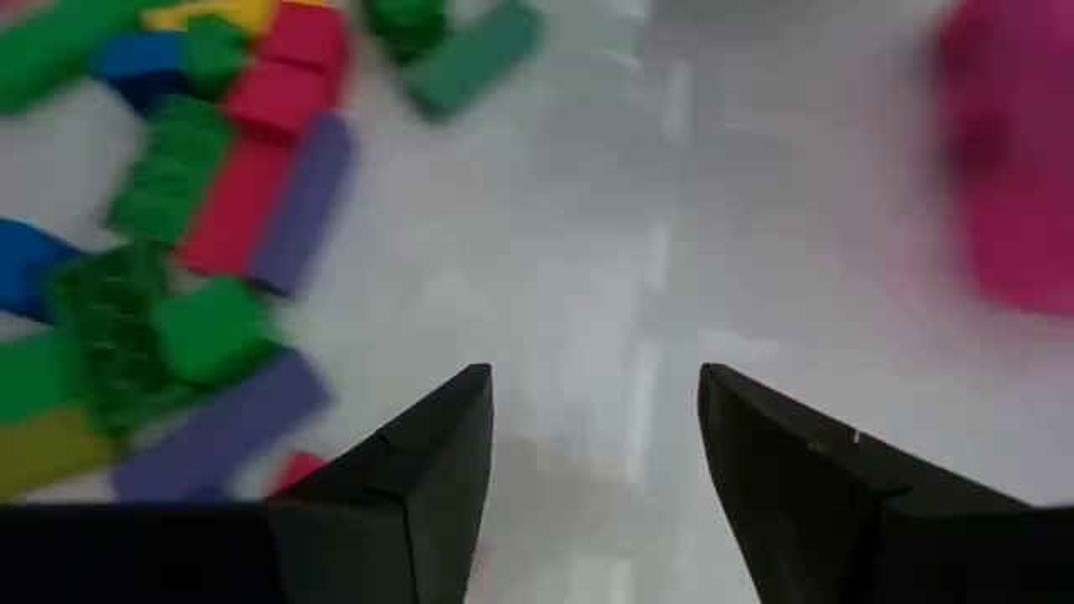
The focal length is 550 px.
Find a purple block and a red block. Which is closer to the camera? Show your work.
Purple block: pixel (252, 413), depth ≈ 19.8 cm
Red block: pixel (244, 198), depth ≈ 22.2 cm
Comparison: 19.8 < 22.2
Answer: purple block
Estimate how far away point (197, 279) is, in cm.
22.5
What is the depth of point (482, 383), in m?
0.097
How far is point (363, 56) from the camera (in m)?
0.269
